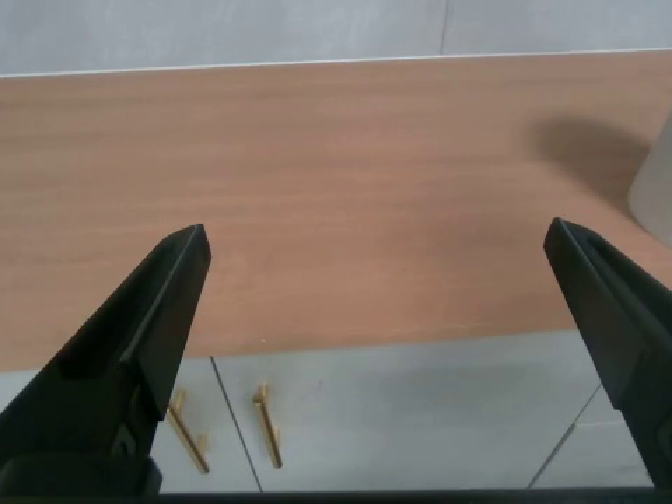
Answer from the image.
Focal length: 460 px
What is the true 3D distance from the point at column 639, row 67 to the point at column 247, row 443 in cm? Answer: 89 cm
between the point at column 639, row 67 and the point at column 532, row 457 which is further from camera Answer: the point at column 639, row 67
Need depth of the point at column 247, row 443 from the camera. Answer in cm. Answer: 52 cm
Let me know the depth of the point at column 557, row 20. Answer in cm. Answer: 80 cm
